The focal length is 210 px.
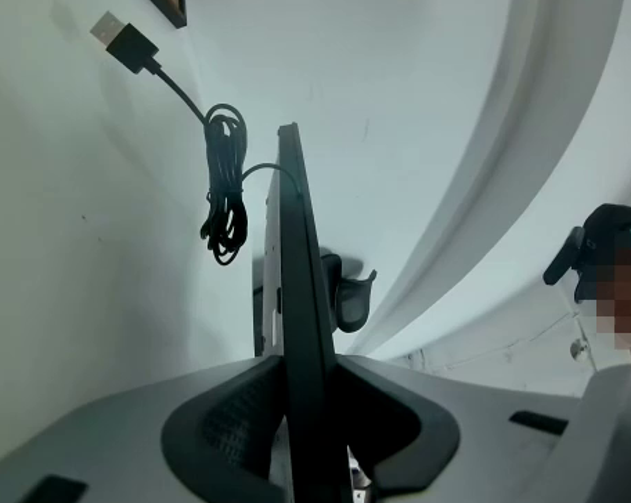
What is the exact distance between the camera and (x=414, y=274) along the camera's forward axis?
0.90 meters

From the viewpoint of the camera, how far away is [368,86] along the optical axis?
1.048 feet

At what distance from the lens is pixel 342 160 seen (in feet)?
1.46

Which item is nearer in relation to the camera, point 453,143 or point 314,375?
point 314,375

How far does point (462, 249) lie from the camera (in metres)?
0.77

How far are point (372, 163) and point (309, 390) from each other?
1.570ft

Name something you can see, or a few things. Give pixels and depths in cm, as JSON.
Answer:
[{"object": "keyboard", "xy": [295, 264], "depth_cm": 12.0}]

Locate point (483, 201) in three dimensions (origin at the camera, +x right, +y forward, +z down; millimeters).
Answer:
(569, 592, -173)

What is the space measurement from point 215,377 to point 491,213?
0.87m

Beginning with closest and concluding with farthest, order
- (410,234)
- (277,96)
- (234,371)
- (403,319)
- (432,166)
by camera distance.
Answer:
(234,371) < (277,96) < (432,166) < (410,234) < (403,319)

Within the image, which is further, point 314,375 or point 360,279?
point 360,279

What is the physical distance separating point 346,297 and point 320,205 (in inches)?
18.02

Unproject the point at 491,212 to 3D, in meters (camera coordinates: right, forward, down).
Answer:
(0.618, 0.605, -0.141)

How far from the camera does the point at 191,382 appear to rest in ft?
0.21

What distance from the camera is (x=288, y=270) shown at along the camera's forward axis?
11.8 cm

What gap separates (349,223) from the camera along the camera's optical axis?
604mm

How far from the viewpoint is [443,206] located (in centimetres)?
59.6

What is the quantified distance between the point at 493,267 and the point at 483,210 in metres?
0.21
